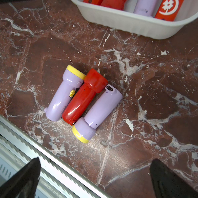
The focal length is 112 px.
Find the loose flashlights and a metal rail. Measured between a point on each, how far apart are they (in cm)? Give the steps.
Loose flashlights: at (85, 100), depth ≈ 23.3 cm
Metal rail: at (8, 123), depth ≈ 31.0 cm
Difference across the image ≈ 22.8 cm
Depth difference = 31.0 − 23.3 = 7.7 cm
Distance = √(difference across the image² + depth difference²) = √(22.8² + 7.7²) = 24.1 cm
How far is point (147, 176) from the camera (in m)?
0.233
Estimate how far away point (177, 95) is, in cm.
22.6
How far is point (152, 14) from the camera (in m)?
0.213
